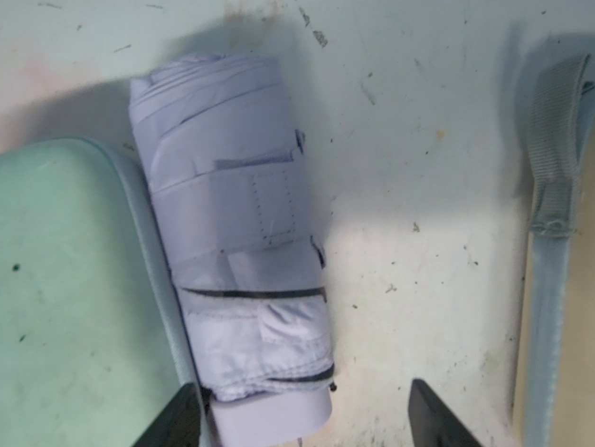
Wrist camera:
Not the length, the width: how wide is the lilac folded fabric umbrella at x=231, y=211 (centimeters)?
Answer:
Around 6.1 cm, I'd say.
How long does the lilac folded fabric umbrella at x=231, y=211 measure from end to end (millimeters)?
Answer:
That's around 155 mm.
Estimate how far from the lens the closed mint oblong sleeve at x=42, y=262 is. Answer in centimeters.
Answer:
Maybe 11.9 cm.
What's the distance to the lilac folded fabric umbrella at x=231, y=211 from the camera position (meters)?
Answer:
I'd estimate 0.128 m.
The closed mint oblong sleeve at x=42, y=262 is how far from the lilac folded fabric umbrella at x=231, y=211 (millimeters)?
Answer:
Around 71 mm.
